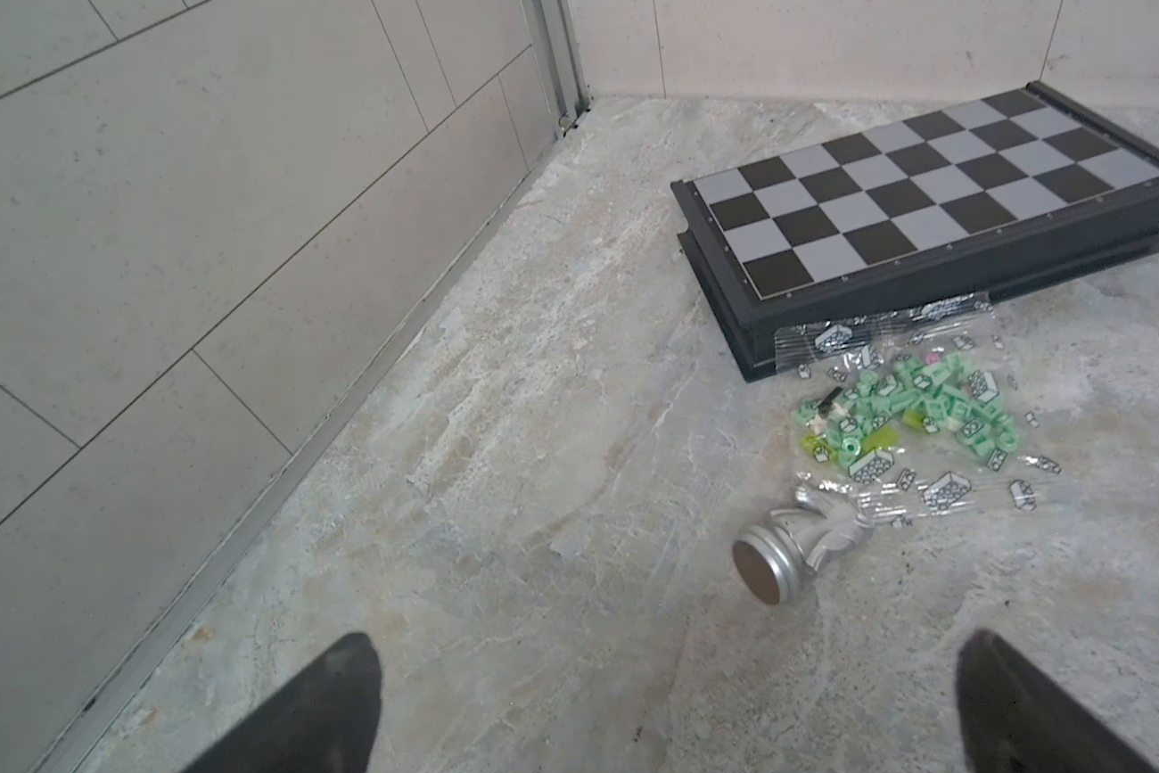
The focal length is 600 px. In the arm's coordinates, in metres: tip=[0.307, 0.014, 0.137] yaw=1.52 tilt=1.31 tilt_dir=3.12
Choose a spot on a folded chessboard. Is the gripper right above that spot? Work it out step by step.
Folded chessboard: at (932, 197)
Spot straight below the gripper: below the picture
Error right in the picture ≈ 0.139 m
Error up in the picture ≈ 0.240 m
Picture right, in the arm's axes = (cos(yaw), sin(yaw)) = (cos(1.52), sin(1.52)) = (0.051, 0.999)
Picture up, in the arm's axes = (-sin(yaw), cos(yaw)) = (-0.999, 0.051)
Move = error right × picture right + error up × picture up = 0.139 × (0.051, 0.999) + 0.240 × (-0.999, 0.051) = (-0.233, 0.151) m
Goal = tip + move = (0.307, 0.014) + (-0.233, 0.151) = (0.074, 0.165) m
Distance to move = √((-0.233)² + 0.151²) = 0.278 m
Lined up (within 0.02 m)? 0.278 ≥ 0.02, so no
